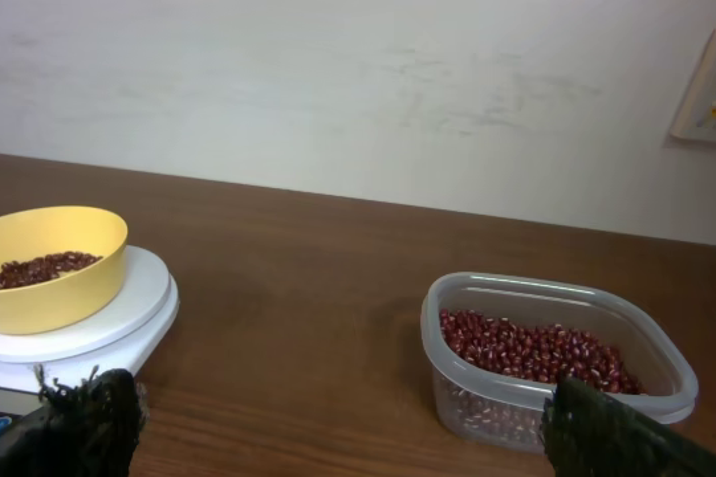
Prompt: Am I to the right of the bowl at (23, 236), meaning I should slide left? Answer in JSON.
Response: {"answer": true}

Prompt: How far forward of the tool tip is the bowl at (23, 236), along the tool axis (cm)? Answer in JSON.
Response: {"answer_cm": 23.7}

